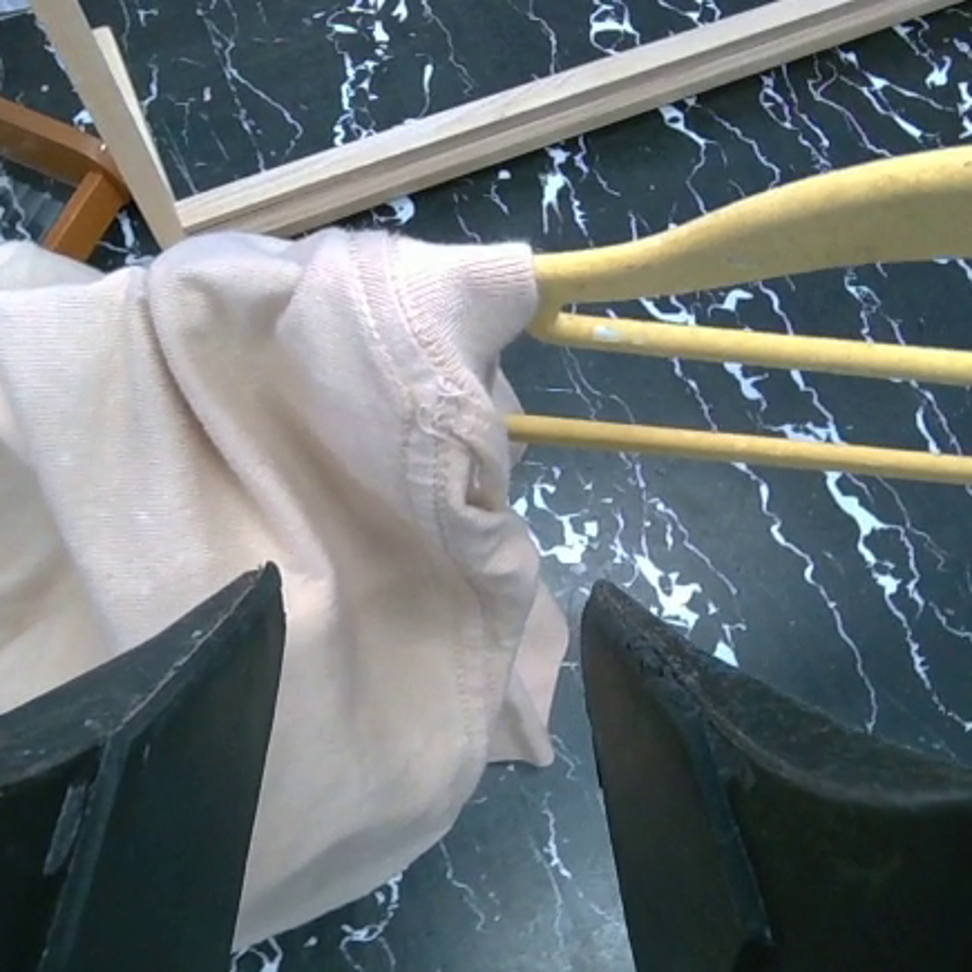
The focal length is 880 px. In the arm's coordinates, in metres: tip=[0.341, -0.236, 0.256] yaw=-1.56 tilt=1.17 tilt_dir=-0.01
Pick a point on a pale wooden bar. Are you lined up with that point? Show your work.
Pale wooden bar: at (633, 88)
Spot straight below the gripper: (419, 636)
Gap right in the picture ≈ 0.108 m
Gap up in the picture ≈ 0.296 m
Picture right, in the arm's axes = (cos(yaw), sin(yaw)) = (cos(-1.56), sin(-1.56)) = (0.011, -1.000)
Picture up, in the arm's axes = (-sin(yaw), cos(yaw)) = (1.000, 0.011)
Move = gap right × picture right + gap up × picture up = 0.108 × (0.011, -1.000) + 0.296 × (1.000, 0.011) = (0.297, -0.105) m
Goal = tip + move = (0.341, -0.236) + (0.297, -0.105) = (0.638, -0.341) m
Length of the move = √(0.297² + (-0.105)²) = 0.315 m
Lined up (within 0.02 m)? 0.315 ≥ 0.02, so no
